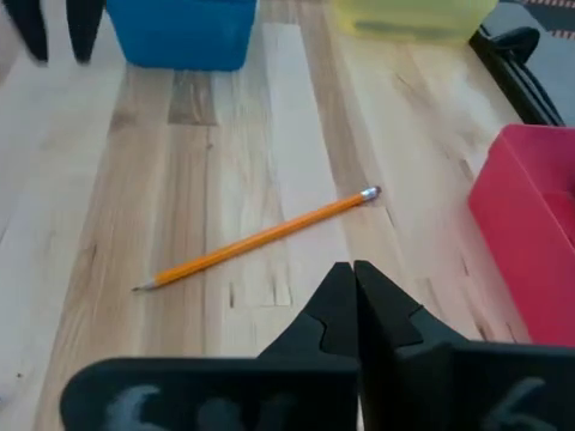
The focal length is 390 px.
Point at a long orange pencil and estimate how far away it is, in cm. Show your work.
Location: (280, 231)
Opposite edges: (133, 290), (380, 190)
Span in the image = √((380 - 133)² + (290 - 190)²) = 266 px
True span ≈ 19.2 cm
Depth = focal length × true span / span in the image = 390 × 19.2 / 266 = 28.2 cm
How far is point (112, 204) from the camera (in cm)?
26.4
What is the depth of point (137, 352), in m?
0.211
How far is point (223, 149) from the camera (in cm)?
31.4
